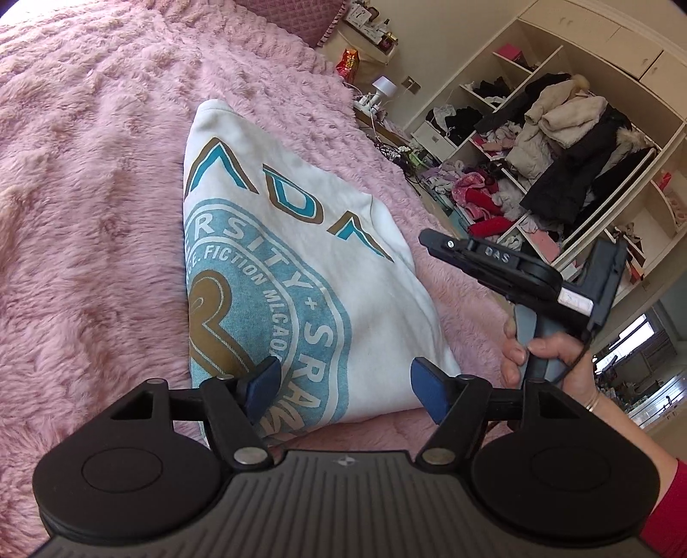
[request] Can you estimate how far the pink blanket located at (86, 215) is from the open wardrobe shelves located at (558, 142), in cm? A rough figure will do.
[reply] 227
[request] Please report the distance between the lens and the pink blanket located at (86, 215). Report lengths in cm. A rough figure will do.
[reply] 15
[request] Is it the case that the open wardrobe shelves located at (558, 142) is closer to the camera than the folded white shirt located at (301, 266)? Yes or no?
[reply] No
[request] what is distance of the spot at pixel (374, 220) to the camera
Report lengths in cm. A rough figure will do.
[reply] 39
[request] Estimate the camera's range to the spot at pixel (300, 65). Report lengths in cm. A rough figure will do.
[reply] 113
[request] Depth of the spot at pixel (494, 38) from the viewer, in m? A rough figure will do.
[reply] 1.92
